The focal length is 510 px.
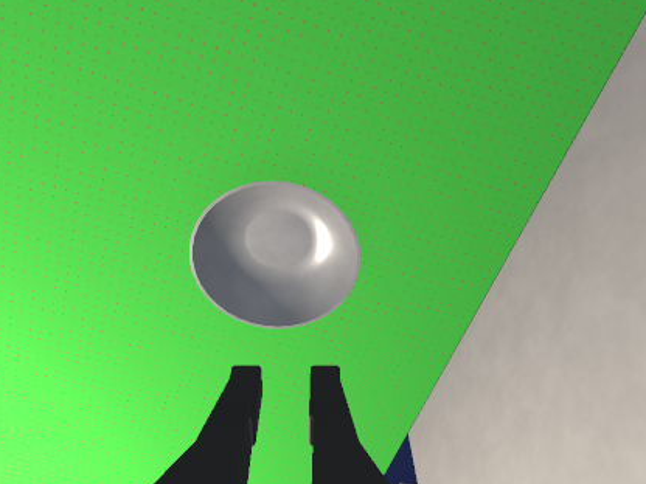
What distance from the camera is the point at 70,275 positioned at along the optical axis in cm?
52.7

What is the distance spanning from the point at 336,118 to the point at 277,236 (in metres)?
0.13

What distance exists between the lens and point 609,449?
69.3cm

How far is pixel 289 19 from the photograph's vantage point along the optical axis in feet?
1.35

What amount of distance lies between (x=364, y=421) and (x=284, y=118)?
381mm

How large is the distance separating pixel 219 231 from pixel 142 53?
16.8cm

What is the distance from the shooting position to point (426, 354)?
58.1 cm

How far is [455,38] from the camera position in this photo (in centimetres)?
41.9

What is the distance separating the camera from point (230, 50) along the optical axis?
0.42m

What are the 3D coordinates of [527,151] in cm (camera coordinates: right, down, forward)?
(18.7, -8.3, 46.7)

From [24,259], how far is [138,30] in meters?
0.26

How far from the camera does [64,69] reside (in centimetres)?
42.9

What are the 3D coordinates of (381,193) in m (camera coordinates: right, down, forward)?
(0.055, -0.046, 0.486)

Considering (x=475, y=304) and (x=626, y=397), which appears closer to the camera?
(x=475, y=304)

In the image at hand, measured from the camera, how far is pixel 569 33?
41.8cm

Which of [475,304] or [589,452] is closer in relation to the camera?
[475,304]

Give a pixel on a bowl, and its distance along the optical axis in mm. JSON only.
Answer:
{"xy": [275, 255], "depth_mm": 513}
